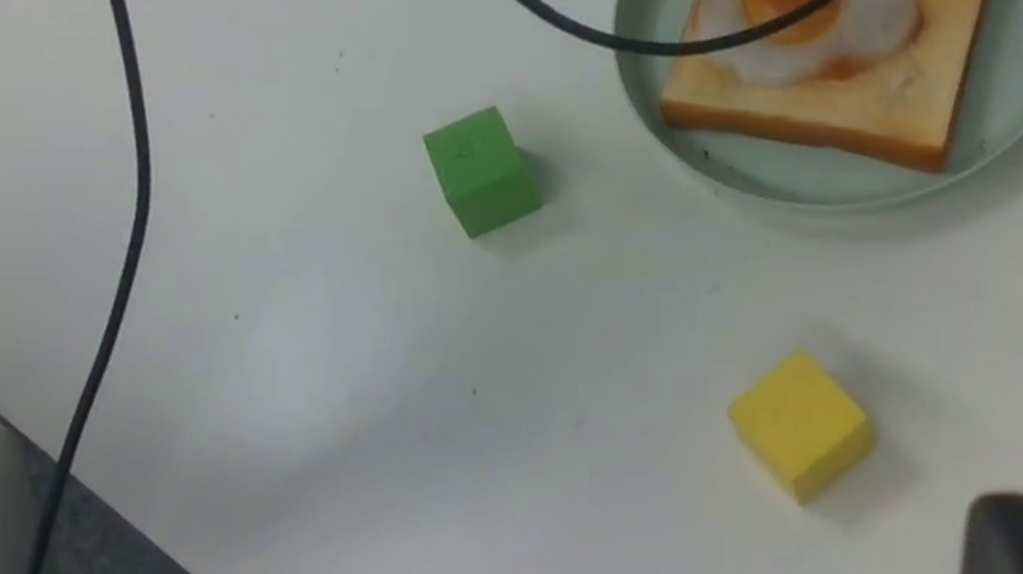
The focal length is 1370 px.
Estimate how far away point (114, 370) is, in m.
0.605
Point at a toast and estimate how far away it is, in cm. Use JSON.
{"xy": [880, 115], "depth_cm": 53.5}
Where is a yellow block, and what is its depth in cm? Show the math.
Pixel: (800, 417)
Opposite edges: (762, 381), (844, 472)
Apparent span = √((844 − 762)² + (472 − 381)²) = 122 px
Actual span ≈ 4.3 cm
Distance = focal length × actual span / apparent span = 1370 × 4.3 / 122 = 48.3 cm
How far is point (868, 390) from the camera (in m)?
0.512
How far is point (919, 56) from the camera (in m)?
0.542
